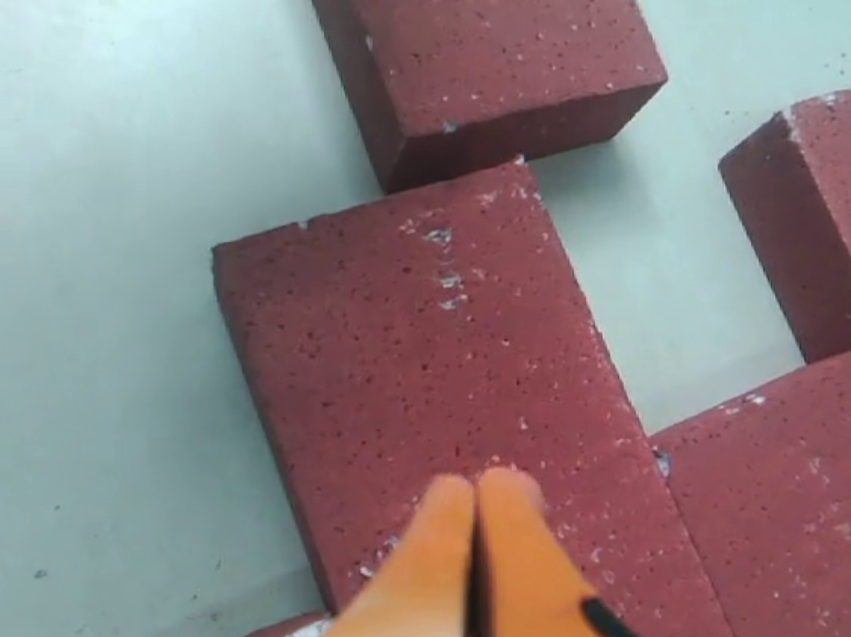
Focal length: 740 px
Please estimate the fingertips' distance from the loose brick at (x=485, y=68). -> Roughly 0.209 m.
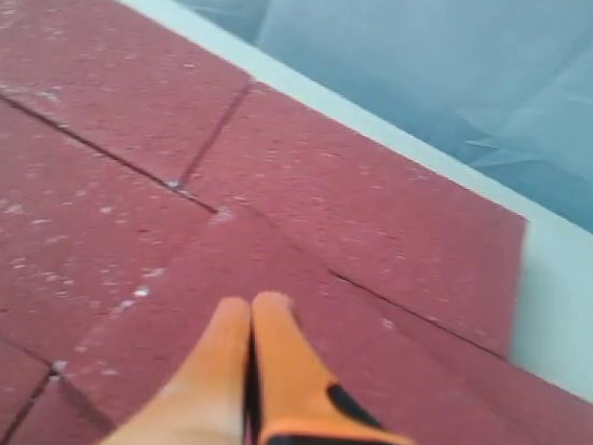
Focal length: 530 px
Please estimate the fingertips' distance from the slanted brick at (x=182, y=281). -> Roughly 0.137 m.
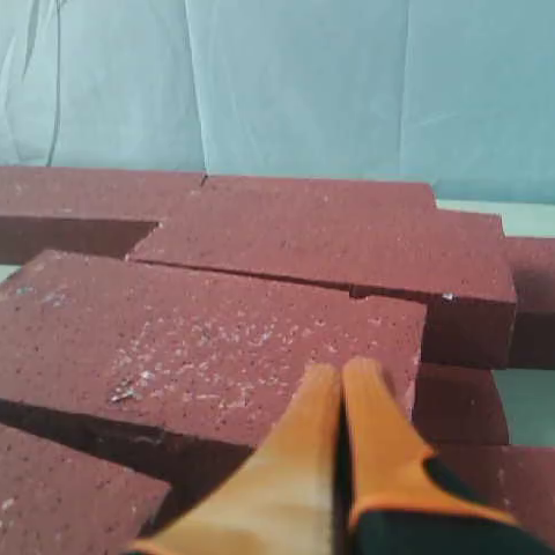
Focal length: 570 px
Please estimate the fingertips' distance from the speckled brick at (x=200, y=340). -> Roughly 0.179 m.
